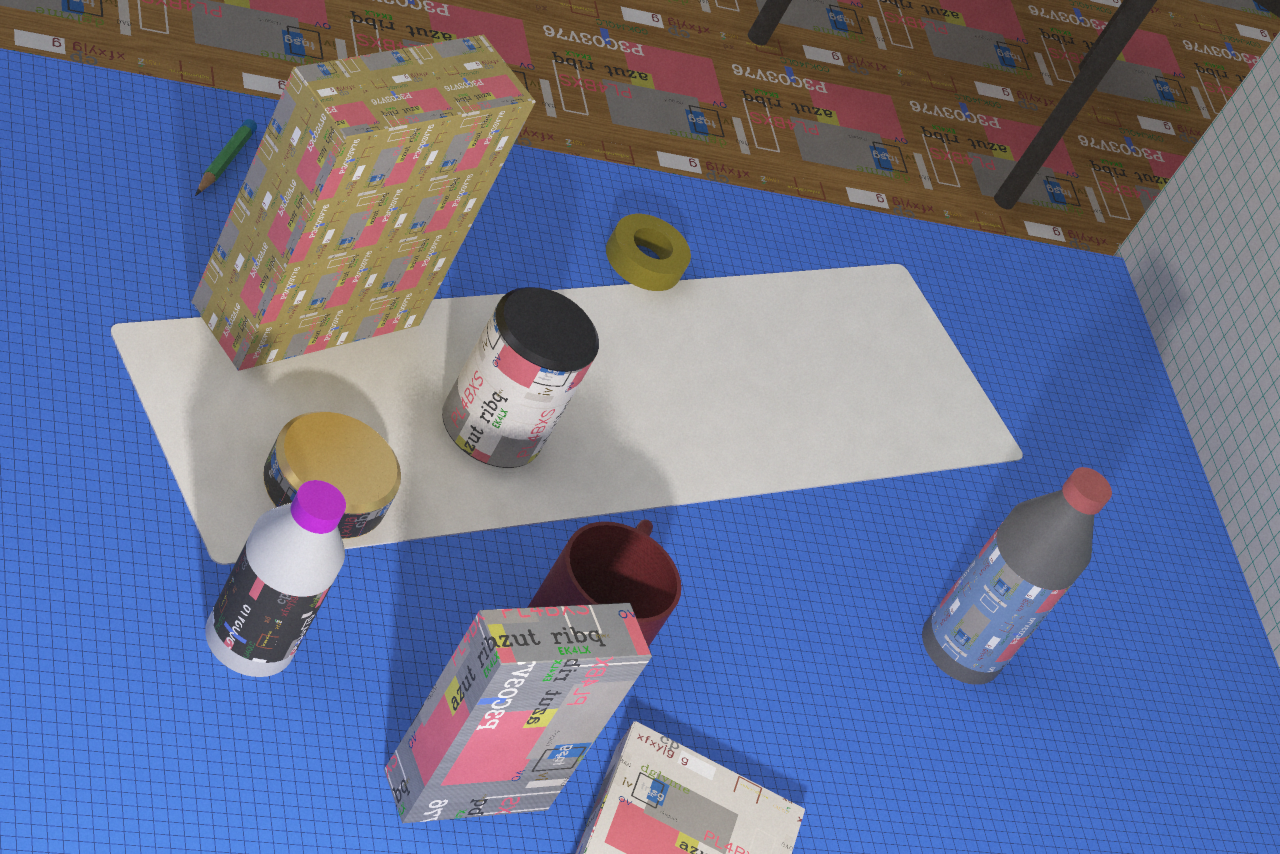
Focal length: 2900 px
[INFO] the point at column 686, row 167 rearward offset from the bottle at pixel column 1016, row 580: 5 ft
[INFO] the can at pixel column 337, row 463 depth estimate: 6 ft
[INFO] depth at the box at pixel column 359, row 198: 6 ft
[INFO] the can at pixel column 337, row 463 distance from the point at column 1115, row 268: 3 ft
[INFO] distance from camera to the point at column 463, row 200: 6 ft
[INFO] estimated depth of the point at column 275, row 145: 6 ft
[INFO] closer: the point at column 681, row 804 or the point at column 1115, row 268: the point at column 681, row 804
